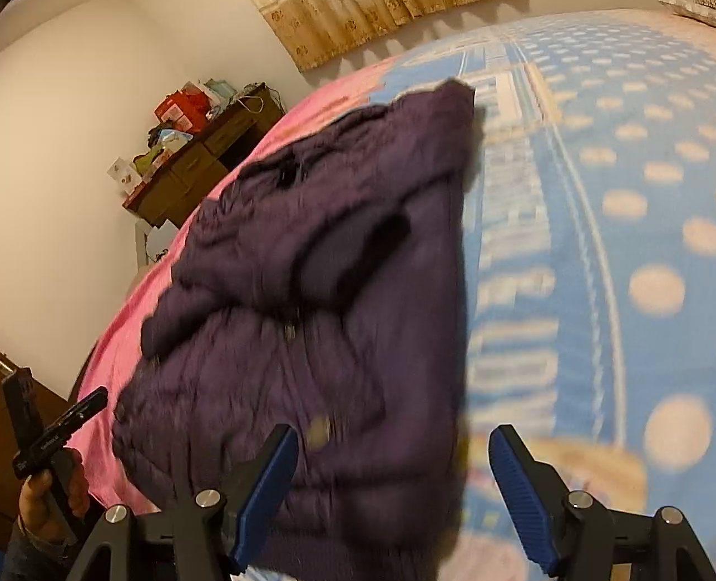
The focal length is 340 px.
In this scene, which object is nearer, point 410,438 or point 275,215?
point 410,438

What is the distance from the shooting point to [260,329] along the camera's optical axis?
0.816ft

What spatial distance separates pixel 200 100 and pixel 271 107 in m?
0.516

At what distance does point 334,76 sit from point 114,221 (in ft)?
5.327

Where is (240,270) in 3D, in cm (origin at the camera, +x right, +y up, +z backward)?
(-9.3, 1.8, -26.4)

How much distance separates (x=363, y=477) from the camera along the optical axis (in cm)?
12.7

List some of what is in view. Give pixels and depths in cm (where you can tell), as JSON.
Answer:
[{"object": "blue dotted bedspread", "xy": [695, 263]}, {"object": "pink blanket", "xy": [110, 363], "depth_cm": 49.2}]

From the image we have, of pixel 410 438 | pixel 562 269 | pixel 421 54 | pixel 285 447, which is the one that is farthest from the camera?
pixel 421 54

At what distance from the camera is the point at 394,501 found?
114mm

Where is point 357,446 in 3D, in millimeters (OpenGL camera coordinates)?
(-1, -67, -139)

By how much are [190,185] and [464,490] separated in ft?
6.094

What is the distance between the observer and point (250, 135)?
2049mm

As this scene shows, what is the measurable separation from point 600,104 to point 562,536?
1.304 ft

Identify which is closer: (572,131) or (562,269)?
(562,269)

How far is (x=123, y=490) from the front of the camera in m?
0.312

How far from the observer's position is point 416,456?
0.121 m

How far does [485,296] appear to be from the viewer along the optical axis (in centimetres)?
18.6

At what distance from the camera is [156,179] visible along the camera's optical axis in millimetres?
1541
